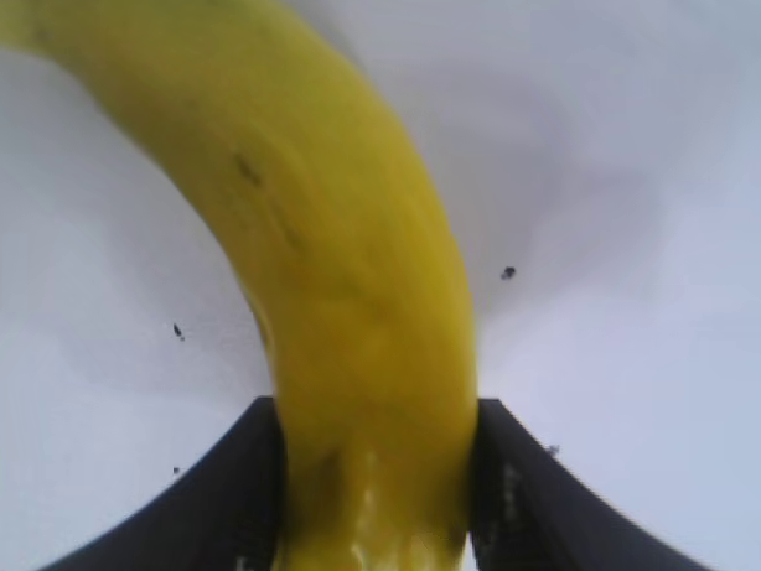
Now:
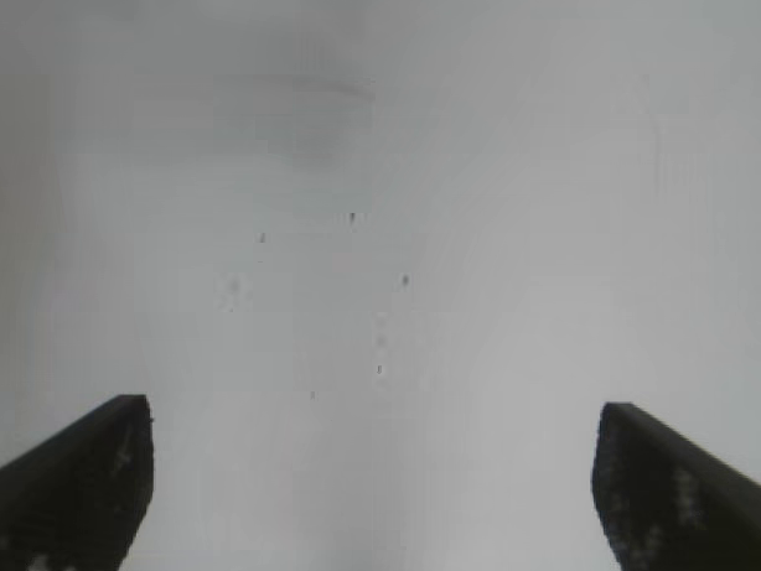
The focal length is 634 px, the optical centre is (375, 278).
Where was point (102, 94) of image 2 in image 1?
out of view
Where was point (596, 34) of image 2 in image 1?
out of view
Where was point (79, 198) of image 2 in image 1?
out of view
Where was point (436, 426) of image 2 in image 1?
out of view
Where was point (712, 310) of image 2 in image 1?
out of view
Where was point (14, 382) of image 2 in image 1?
out of view
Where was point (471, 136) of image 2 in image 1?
out of view
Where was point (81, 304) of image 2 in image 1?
out of view
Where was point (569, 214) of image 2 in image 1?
out of view
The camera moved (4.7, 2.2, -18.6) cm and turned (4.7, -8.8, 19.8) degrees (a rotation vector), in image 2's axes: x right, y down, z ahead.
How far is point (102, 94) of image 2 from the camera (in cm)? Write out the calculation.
In image 1: out of view, so can't triangulate
Estimated depth ≈ 31.2 cm
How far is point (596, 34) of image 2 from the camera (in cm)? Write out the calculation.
In image 1: out of view, so can't triangulate
Estimated depth ≈ 29.6 cm
